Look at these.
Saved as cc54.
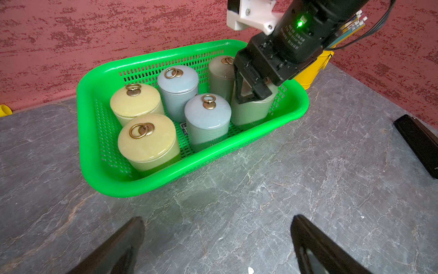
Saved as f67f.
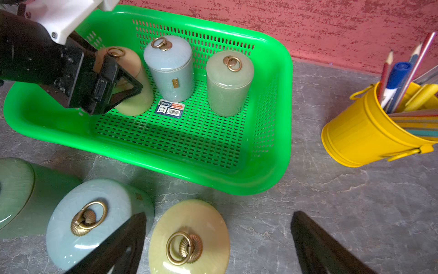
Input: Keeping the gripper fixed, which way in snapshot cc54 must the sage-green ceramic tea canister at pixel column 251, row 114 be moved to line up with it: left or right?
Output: left
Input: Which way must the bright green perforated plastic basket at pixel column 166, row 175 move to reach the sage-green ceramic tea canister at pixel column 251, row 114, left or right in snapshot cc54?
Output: right
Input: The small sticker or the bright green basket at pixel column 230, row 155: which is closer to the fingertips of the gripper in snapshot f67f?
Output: the bright green basket
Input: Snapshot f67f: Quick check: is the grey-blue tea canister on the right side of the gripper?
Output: no
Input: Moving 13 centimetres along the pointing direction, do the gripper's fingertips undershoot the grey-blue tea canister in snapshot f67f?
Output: yes
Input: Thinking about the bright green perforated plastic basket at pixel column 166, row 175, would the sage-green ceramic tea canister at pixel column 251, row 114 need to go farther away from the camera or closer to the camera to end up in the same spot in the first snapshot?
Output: closer
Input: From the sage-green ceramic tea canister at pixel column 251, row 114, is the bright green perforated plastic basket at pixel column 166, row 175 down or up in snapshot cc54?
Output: down
